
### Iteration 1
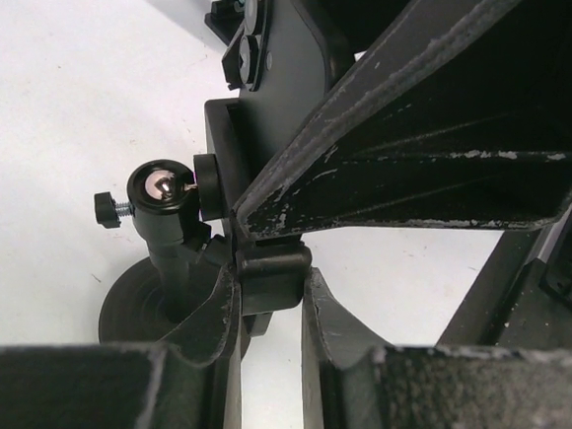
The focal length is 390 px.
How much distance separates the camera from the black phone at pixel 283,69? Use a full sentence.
The black phone at pixel 283,69 appears at a camera distance of 13.0 centimeters.

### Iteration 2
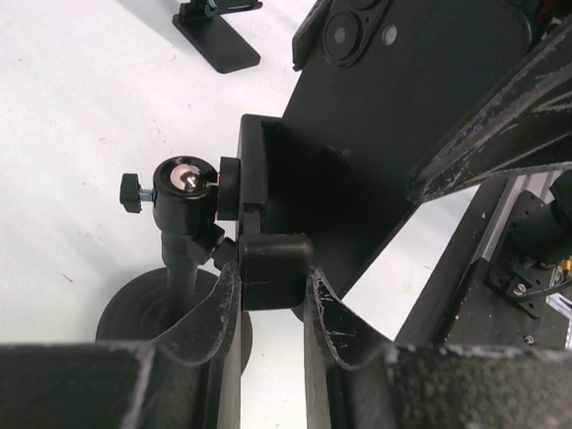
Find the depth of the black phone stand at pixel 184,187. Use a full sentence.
In camera coordinates, the black phone stand at pixel 184,187 has a depth of 16.7 centimeters.

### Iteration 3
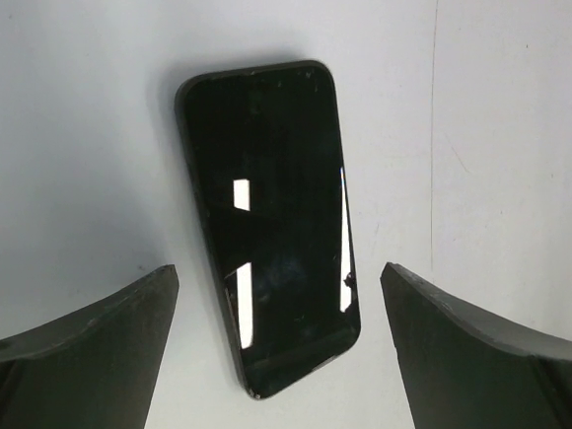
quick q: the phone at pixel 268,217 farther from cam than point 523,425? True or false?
True

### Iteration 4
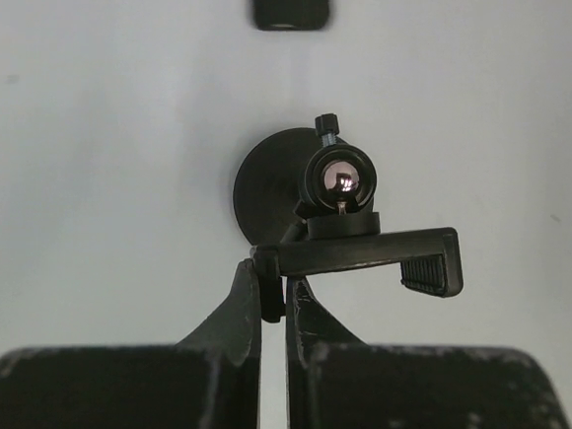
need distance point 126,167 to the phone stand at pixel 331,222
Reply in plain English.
Straight-line distance, point 126,167 to the phone stand at pixel 331,222: 23.9 centimeters.
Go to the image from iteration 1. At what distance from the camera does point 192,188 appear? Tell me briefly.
The depth of point 192,188 is 17.5 centimeters.

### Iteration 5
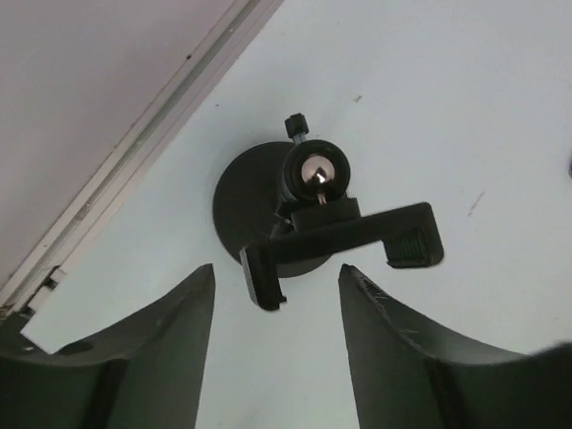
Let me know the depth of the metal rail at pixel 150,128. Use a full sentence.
Relative to the camera, the metal rail at pixel 150,128 sits at a depth of 34.1 centimeters.
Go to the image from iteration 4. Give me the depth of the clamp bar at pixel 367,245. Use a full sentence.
The camera depth at the clamp bar at pixel 367,245 is 13.2 centimeters.
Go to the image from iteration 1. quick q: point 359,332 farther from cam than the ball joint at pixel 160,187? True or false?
False
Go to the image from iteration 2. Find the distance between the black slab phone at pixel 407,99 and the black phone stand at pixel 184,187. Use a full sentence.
The direct distance between the black slab phone at pixel 407,99 and the black phone stand at pixel 184,187 works out to 9.6 centimeters.
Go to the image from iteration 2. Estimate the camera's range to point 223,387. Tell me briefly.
The camera is separated from point 223,387 by 6.6 centimeters.
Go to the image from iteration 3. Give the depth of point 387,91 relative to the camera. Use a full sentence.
Seen from the camera, point 387,91 lies at a depth of 20.4 centimeters.
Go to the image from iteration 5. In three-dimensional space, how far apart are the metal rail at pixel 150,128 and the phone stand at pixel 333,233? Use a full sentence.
From the metal rail at pixel 150,128 to the phone stand at pixel 333,233 it is 25.9 centimeters.
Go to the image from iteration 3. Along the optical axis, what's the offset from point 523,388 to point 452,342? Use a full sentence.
Point 452,342 is more remote from the camera than point 523,388 by 2.6 centimeters.
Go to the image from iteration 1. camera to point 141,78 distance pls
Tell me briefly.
In camera coordinates, point 141,78 has a depth of 43.9 centimeters.
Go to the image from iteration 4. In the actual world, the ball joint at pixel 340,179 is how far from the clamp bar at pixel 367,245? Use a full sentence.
Taking depth into account, the ball joint at pixel 340,179 and the clamp bar at pixel 367,245 are 3.0 centimeters apart.
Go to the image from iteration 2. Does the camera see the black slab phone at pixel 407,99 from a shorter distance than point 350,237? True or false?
True
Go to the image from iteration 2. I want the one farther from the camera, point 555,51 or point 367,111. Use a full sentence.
Depth comparison of point 555,51 and point 367,111: the farther is point 367,111.
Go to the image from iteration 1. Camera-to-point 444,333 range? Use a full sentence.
By my estimate, point 444,333 is 34.6 centimeters from the camera.
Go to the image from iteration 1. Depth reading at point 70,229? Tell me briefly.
The range from the camera to point 70,229 is 32.3 centimeters.
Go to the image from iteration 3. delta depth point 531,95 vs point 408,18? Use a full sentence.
The offset in depth of point 531,95 relative to point 408,18 is 7.9 centimeters.
